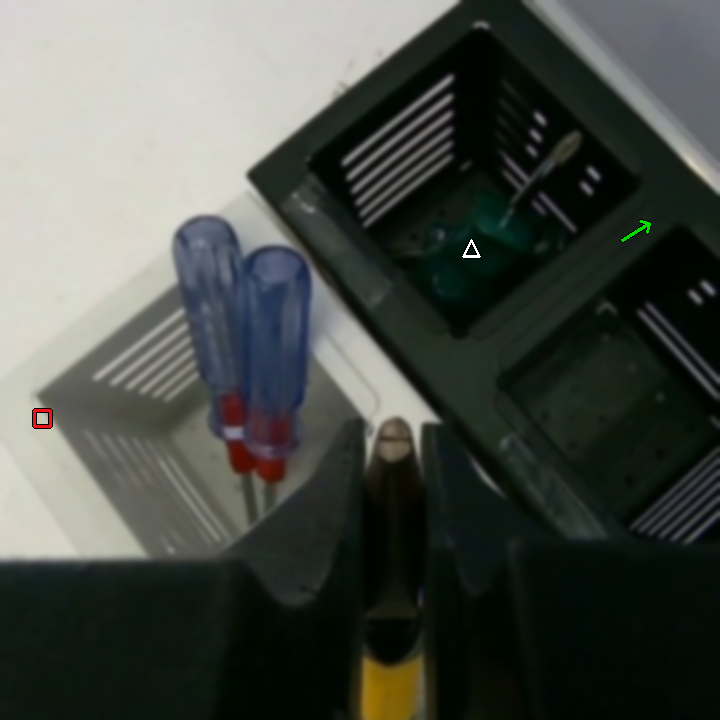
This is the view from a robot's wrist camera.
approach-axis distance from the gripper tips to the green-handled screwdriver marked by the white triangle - 10.7 cm.
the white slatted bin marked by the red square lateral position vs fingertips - 10.4 cm left.
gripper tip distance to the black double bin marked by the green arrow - 11.7 cm.
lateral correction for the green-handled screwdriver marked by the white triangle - Right.
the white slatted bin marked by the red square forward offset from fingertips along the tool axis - 4.2 cm.
